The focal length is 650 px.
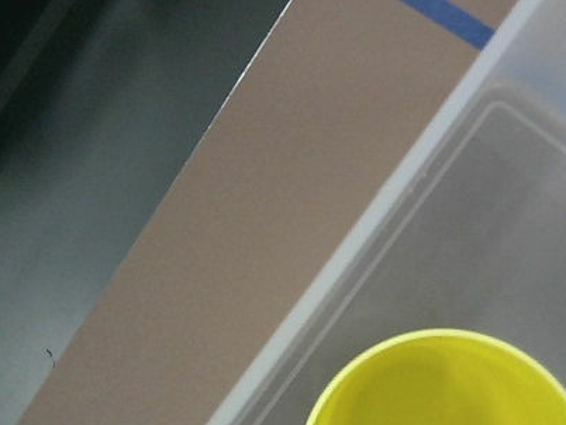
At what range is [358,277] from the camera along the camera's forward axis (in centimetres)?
25.1

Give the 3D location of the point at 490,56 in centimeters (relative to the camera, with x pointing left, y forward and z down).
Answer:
(-4.9, 15.4, -3.7)

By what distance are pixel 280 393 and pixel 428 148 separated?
133 mm

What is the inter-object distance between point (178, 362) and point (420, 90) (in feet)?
0.47

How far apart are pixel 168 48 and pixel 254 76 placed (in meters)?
0.92

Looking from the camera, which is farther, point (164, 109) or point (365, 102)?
point (164, 109)

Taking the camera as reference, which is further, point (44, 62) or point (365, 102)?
point (44, 62)

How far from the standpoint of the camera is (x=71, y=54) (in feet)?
3.74

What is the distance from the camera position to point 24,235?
1123 millimetres

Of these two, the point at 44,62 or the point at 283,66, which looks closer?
the point at 283,66

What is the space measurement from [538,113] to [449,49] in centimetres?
4.3

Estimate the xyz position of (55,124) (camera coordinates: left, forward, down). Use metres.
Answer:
(0.382, 1.133, -0.148)

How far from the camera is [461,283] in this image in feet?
0.82

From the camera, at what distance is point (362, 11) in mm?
260

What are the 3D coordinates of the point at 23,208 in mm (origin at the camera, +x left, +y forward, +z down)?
(434, 1126, -5)

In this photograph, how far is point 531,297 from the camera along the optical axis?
24.8 centimetres

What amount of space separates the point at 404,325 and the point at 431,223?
0.04m

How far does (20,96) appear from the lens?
1.14 metres

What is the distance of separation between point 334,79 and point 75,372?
15.1cm

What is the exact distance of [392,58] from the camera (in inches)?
10.15

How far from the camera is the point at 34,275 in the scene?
3.666ft
